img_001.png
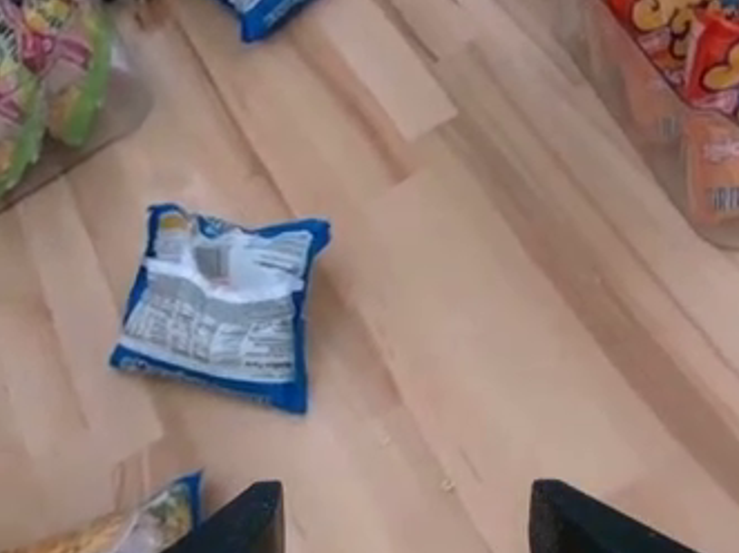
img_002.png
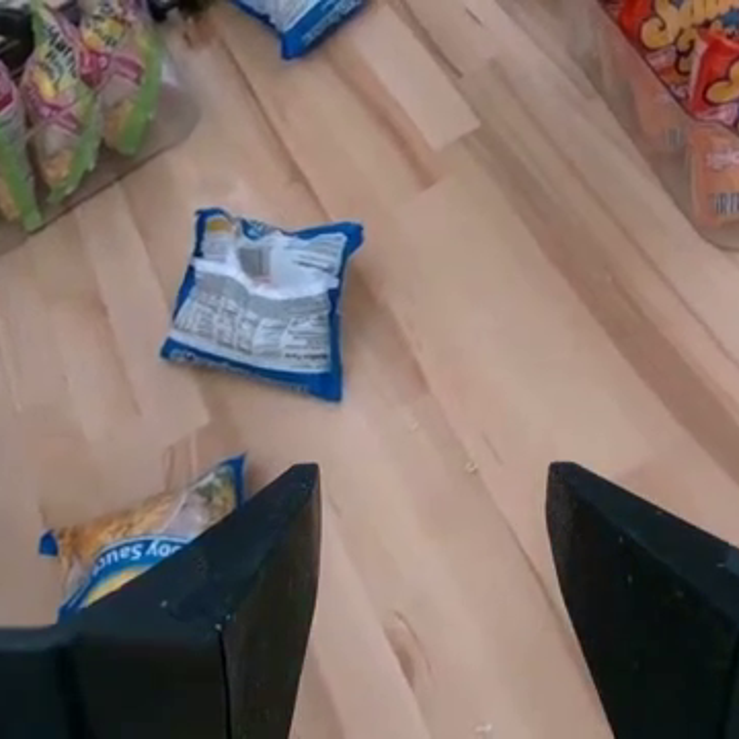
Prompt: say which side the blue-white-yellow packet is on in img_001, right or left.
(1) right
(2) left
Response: 2

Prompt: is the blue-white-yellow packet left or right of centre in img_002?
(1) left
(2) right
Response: 1

